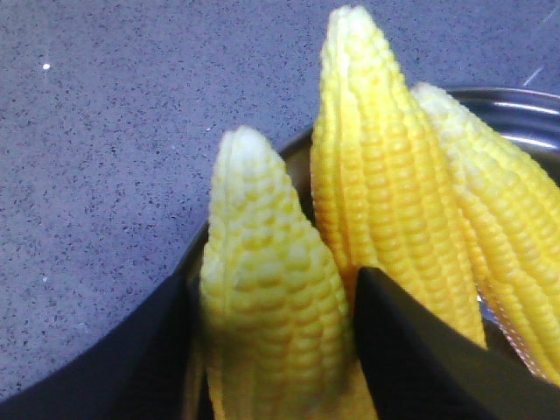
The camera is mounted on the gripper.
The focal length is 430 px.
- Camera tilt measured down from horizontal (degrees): 68
